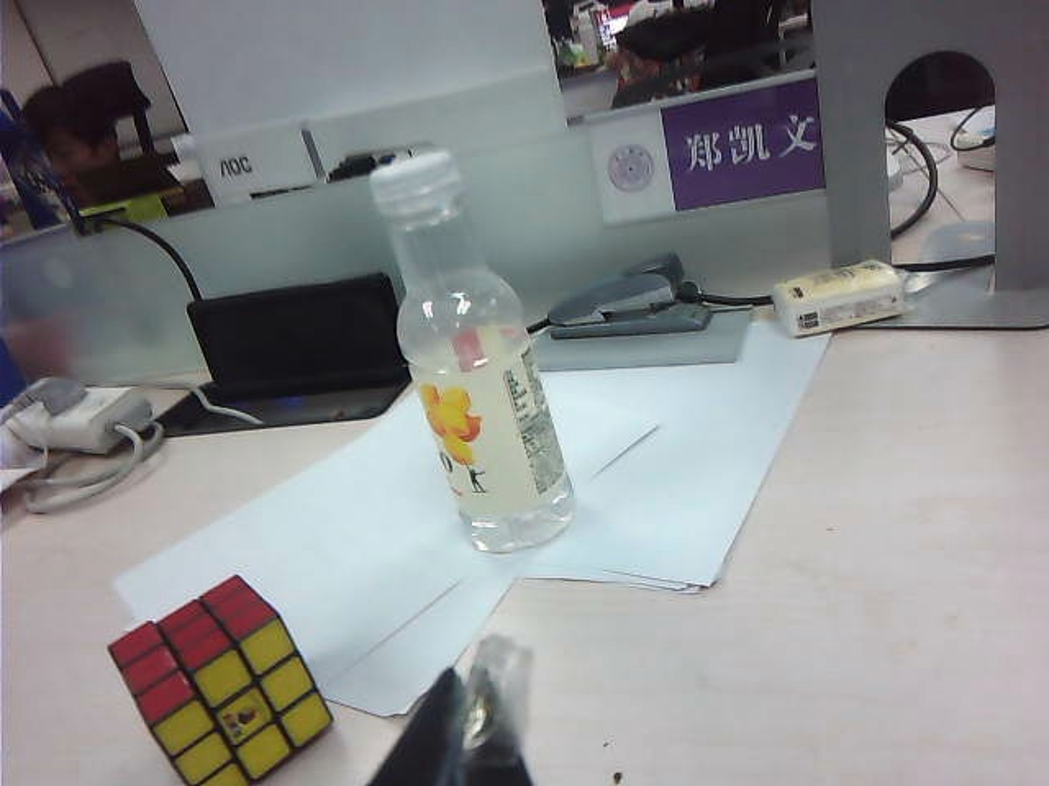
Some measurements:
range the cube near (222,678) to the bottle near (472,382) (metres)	0.160
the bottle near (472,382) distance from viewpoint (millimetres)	353
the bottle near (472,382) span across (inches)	2.3
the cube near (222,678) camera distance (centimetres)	28.6
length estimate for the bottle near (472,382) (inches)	8.0
